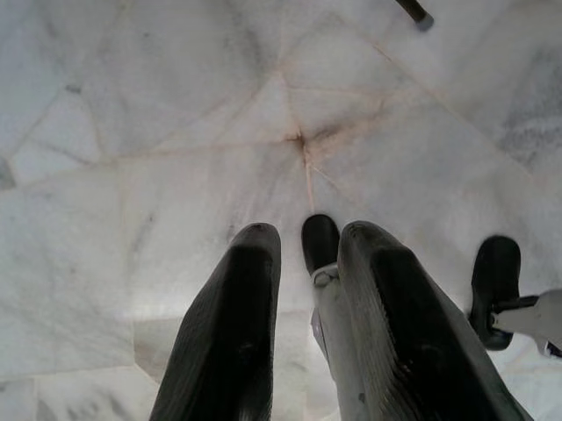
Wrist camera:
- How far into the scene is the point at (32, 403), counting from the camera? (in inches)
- It's 27.5 in away.
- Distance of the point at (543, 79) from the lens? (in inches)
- I'd say 24.1 in.
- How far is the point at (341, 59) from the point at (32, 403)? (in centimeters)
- Roughly 88.2 cm in a straight line.
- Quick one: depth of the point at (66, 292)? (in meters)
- The depth is 0.687 m.
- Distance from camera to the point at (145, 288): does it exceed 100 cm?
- No
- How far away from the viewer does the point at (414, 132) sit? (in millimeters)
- Depth: 627 mm.
